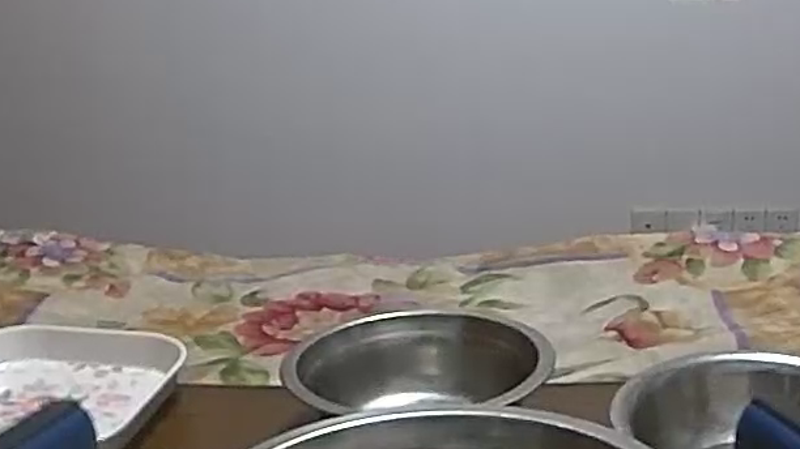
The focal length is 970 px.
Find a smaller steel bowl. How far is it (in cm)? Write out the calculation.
Location: (420, 358)
Edges: (282, 366), (553, 353)
Apparent size = √((553 - 282)² + (366 - 353)²) = 271 px
Physical size ≈ 12.8 cm
Distance from the camera = focal length · physical size / apparent size = 970 · 12.8 / 271 = 45.8 cm
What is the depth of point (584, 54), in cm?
219.3
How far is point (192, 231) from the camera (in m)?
2.349
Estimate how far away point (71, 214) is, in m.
2.367
